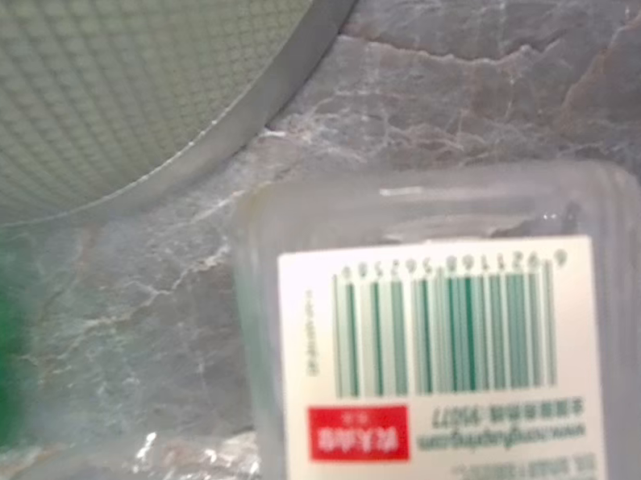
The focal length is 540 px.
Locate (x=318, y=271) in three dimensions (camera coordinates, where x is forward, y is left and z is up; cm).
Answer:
(6.6, -0.1, -0.4)

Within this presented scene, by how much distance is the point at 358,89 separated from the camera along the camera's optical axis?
0.463 ft

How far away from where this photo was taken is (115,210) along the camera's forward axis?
0.538ft

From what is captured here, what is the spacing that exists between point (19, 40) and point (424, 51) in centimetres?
7.9

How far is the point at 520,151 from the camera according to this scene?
0.12m

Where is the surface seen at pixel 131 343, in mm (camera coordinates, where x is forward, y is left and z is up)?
(167, 49, -28)

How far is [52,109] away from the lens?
11.1 cm

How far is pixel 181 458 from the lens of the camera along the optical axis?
0.16m

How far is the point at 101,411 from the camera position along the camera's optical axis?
171 mm

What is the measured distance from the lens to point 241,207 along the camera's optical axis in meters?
0.15

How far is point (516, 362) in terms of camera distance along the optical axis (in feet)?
0.19

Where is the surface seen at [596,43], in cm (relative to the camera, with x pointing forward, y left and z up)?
(11.7, -6.3, 4.2)

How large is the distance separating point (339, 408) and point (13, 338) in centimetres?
14.9

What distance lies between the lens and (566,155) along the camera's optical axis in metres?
0.12
